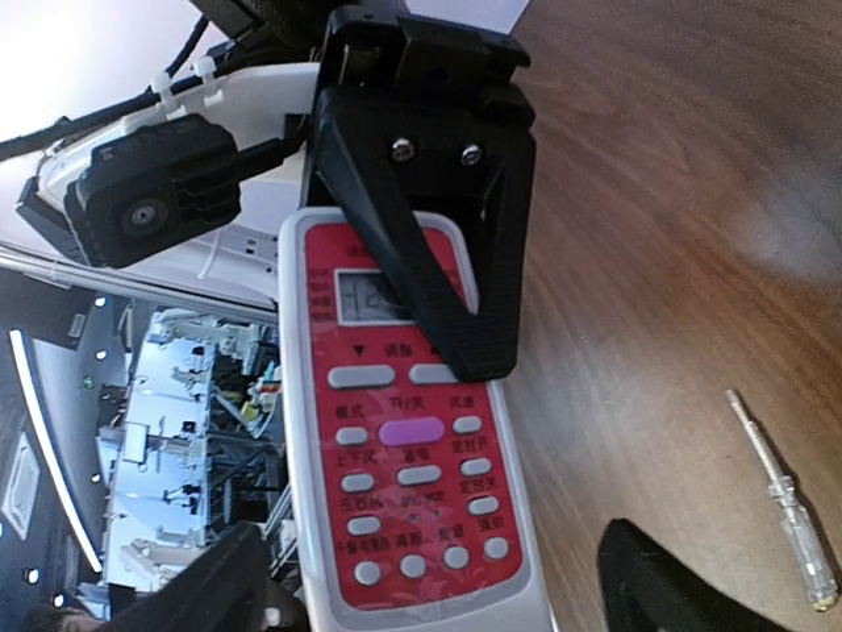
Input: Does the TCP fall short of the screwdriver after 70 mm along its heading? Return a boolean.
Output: false
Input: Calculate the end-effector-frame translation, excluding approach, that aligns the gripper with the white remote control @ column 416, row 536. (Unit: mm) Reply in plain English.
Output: Lining the jaws up with the white remote control requires a translation of 4 mm to the left and 10 mm up.
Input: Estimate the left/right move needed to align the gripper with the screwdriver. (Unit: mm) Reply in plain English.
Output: Laterally, the screwdriver lies away from the gripper tips by 177 mm to the right.
